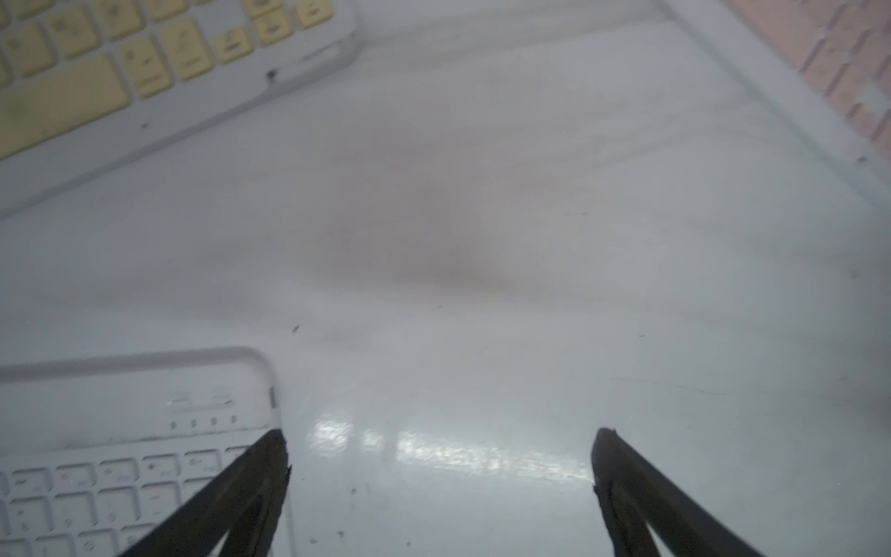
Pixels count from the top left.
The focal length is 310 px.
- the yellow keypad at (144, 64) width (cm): 1.4
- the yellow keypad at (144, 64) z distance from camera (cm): 12.1
